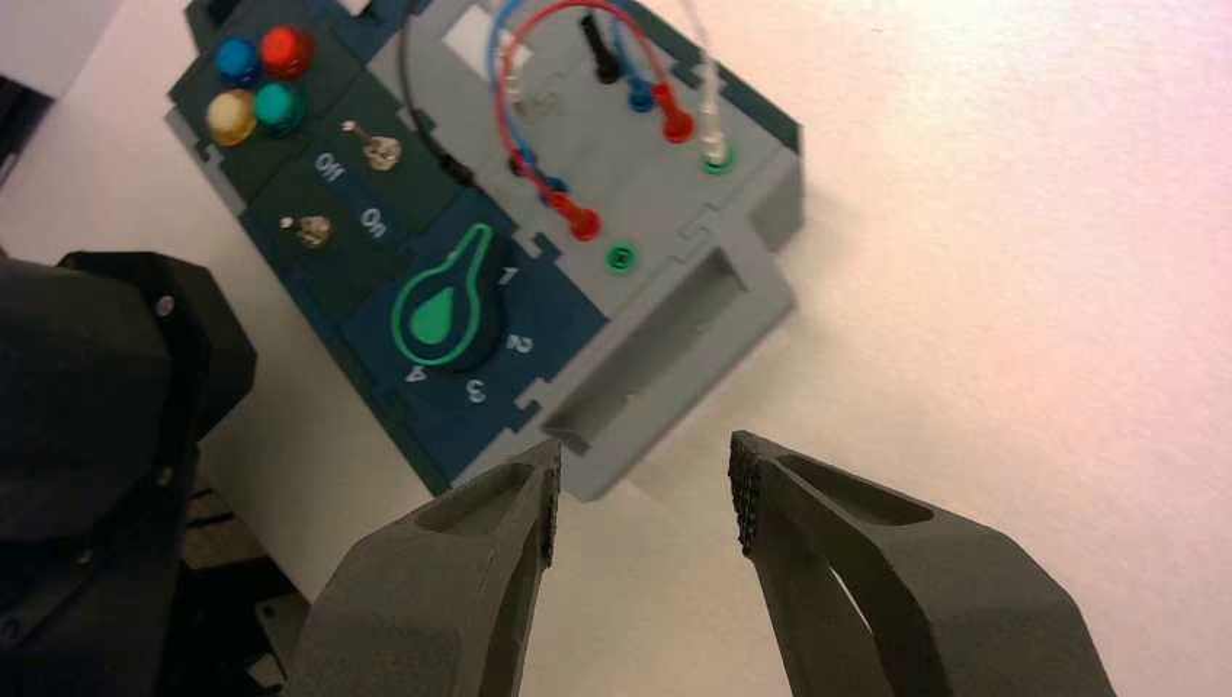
Tell me the width of the green button located at (279, 100) in the real world. A rough figure will do.
25 mm
